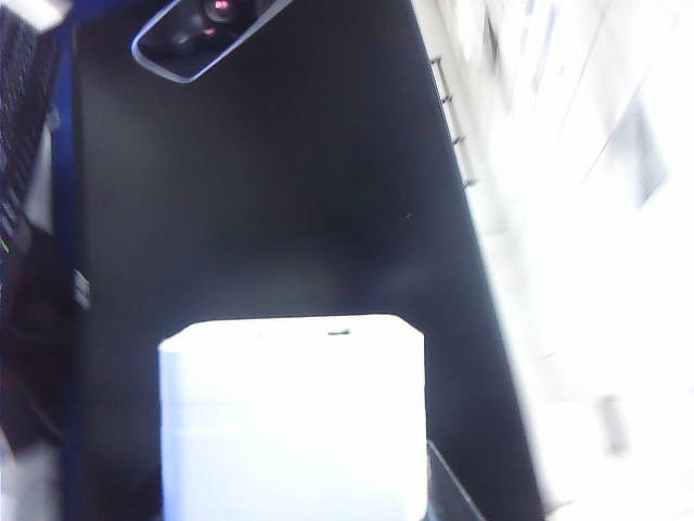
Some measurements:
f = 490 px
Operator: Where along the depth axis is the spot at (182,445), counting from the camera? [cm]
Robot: 8.0 centimeters.
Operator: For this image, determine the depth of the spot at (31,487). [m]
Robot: 0.517 meters.
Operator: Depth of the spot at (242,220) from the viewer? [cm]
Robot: 43.1 centimeters.
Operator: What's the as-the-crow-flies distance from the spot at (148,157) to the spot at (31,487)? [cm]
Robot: 36.8 centimeters.
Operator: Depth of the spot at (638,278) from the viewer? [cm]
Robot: 266.0 centimeters.
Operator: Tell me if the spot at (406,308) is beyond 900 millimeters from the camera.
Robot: No.
